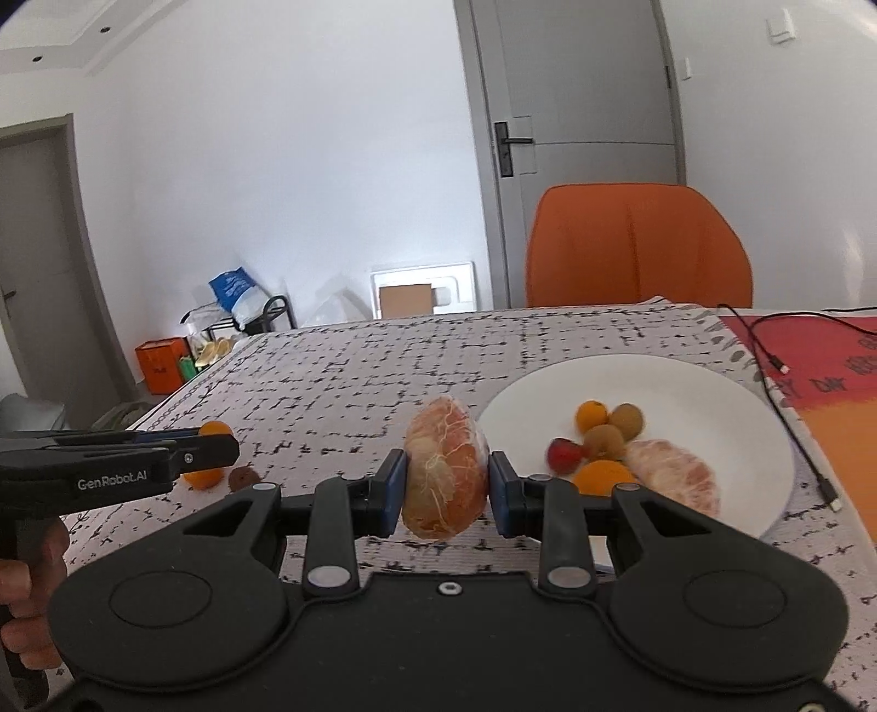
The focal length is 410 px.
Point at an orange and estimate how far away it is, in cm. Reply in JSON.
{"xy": [592, 414], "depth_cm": 27.4}
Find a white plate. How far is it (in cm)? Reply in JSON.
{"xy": [695, 409], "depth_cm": 26.2}
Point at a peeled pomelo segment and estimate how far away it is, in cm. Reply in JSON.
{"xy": [445, 446], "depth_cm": 13.6}
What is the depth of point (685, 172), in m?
1.393
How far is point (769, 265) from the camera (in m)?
0.902
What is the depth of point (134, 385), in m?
2.173
